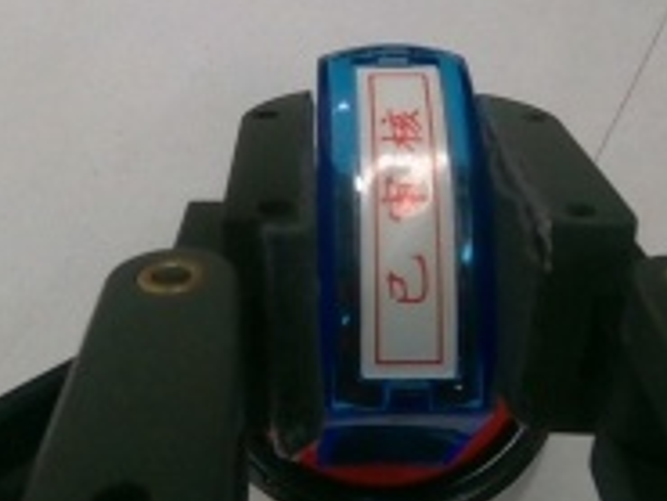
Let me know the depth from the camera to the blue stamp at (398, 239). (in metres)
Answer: roughly 0.099 metres
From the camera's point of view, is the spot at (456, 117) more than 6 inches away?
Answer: no
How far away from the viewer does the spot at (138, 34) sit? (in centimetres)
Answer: roughly 17.4 centimetres
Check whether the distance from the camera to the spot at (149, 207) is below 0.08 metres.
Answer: no
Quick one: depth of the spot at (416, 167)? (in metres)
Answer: roughly 0.100 metres
